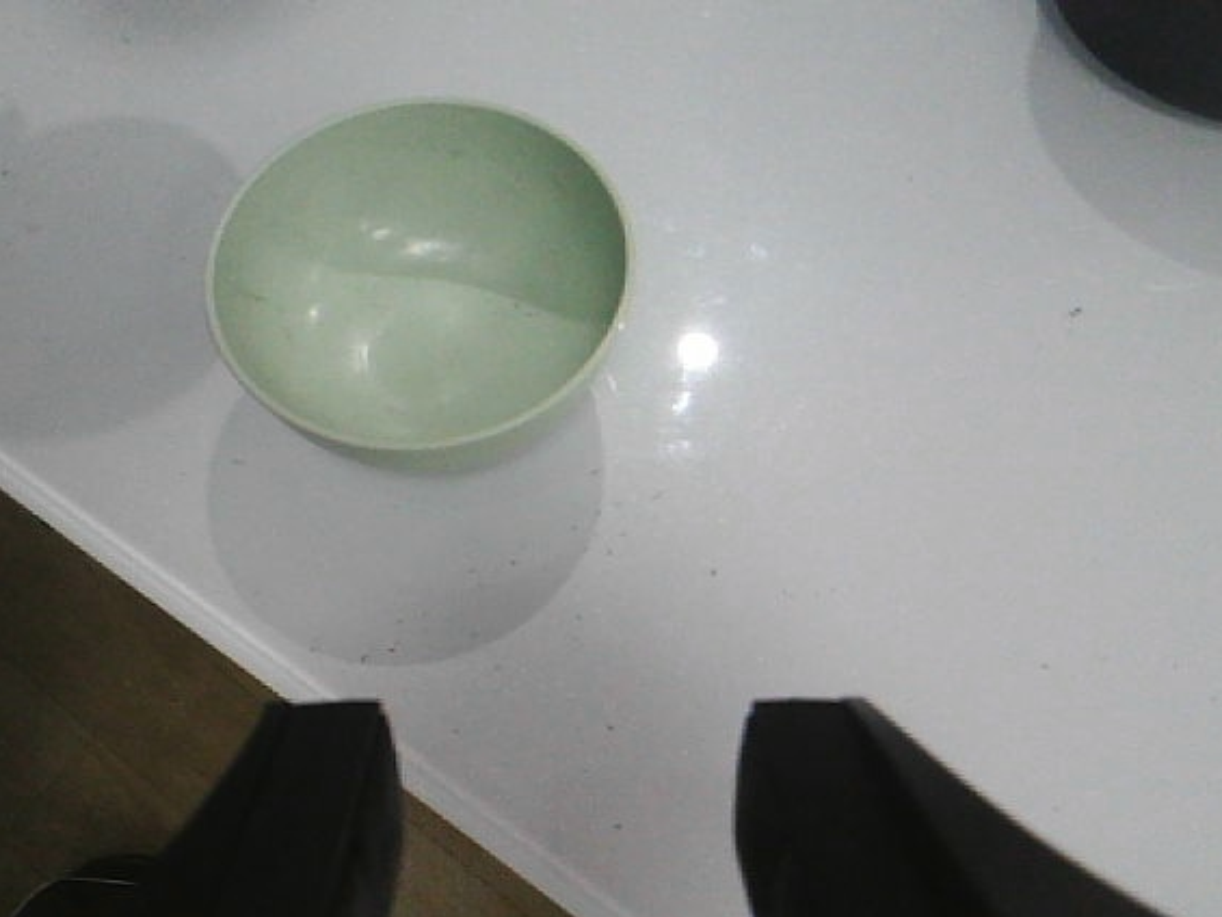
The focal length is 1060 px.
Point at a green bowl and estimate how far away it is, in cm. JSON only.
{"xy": [416, 269], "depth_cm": 38.4}
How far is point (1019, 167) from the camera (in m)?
0.42
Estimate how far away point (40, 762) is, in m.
1.06
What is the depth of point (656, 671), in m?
0.34
